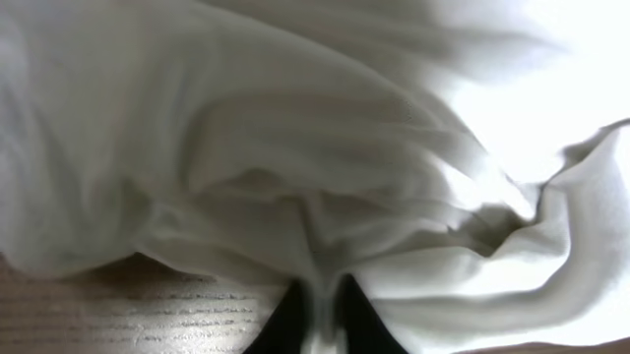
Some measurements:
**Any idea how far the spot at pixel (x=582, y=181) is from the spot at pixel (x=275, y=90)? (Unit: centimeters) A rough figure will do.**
about 13 centimeters

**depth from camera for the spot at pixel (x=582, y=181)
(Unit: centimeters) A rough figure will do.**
about 13 centimeters

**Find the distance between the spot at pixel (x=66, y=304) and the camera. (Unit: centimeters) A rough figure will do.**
about 9 centimeters

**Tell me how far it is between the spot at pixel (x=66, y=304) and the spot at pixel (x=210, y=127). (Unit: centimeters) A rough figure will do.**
about 7 centimeters

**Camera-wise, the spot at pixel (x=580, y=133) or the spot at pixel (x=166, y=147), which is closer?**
the spot at pixel (x=166, y=147)

